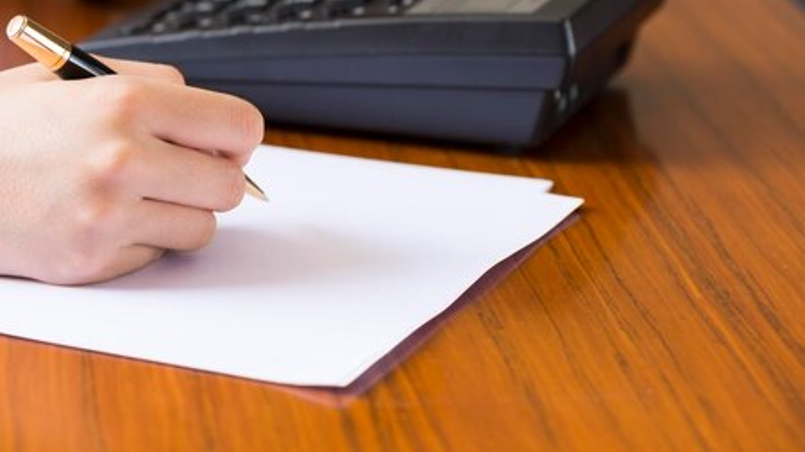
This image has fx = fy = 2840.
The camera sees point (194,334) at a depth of 0.913 m.
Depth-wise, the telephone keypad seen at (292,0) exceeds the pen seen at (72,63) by 0.152 m.
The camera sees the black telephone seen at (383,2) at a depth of 1.098 m.
